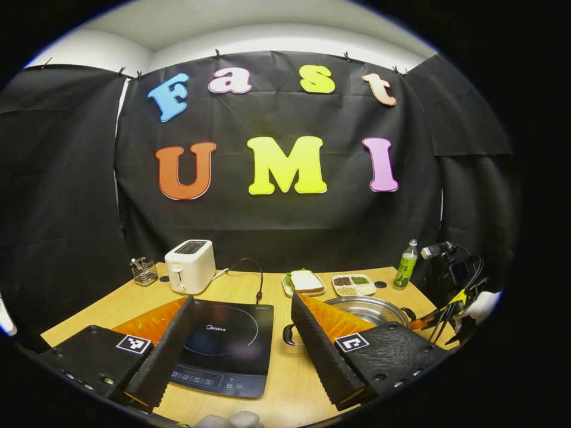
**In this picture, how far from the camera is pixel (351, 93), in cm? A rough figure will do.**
78cm

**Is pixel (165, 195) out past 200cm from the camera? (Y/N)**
N

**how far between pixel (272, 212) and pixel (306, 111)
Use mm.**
570mm

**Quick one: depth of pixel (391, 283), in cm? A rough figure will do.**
59cm

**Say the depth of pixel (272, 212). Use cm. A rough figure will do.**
81cm

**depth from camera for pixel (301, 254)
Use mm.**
831mm

